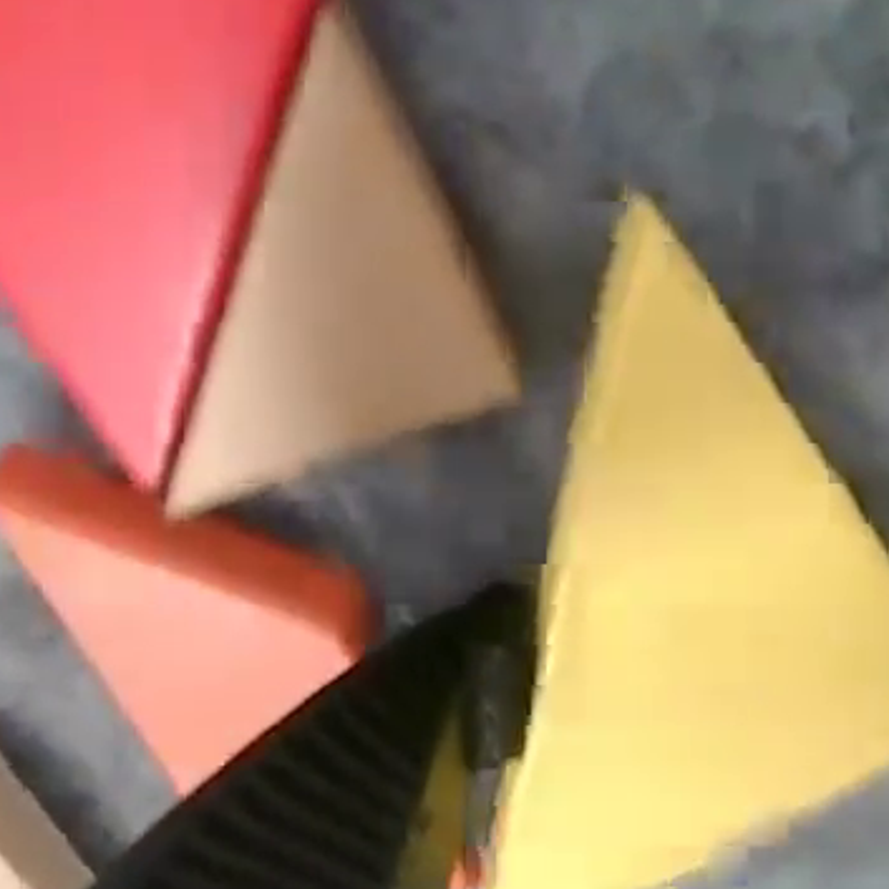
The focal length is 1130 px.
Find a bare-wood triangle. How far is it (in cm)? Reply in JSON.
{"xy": [323, 305], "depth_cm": 9.2}
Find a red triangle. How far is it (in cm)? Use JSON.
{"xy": [61, 64], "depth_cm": 8.1}
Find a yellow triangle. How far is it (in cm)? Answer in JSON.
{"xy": [713, 598], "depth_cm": 11.0}
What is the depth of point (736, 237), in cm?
9.8
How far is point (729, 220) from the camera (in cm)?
9.8
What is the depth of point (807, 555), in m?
0.109
